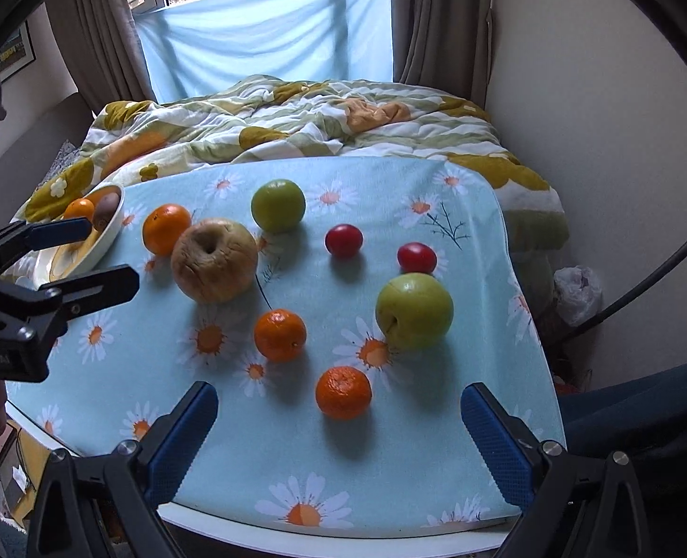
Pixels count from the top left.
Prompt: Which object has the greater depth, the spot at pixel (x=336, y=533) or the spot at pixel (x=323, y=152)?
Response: I think the spot at pixel (x=323, y=152).

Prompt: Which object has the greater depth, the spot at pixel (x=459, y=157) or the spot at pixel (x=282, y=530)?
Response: I think the spot at pixel (x=459, y=157).

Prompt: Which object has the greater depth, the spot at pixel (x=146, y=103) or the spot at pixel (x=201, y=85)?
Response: I think the spot at pixel (x=201, y=85).

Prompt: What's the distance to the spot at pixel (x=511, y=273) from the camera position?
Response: It's roughly 193 mm from the lens.

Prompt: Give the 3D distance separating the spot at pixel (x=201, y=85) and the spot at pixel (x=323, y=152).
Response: Roughly 1215 mm in a straight line.

